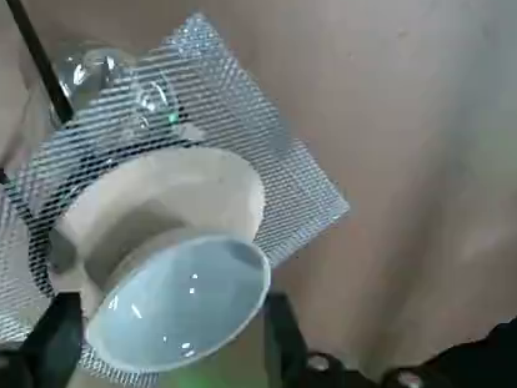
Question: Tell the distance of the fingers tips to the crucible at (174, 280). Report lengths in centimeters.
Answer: 1.4 centimeters

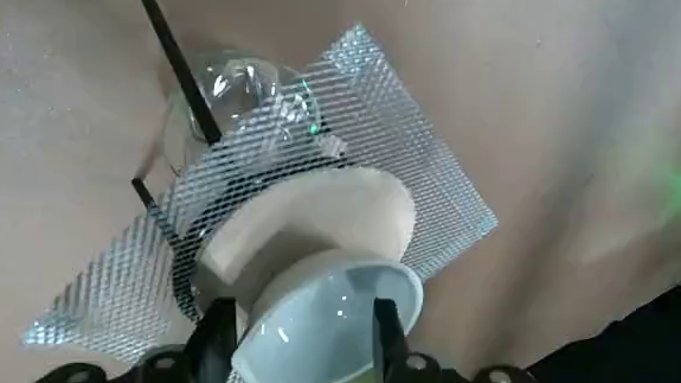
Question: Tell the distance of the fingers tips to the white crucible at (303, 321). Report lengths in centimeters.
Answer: 1.1 centimeters

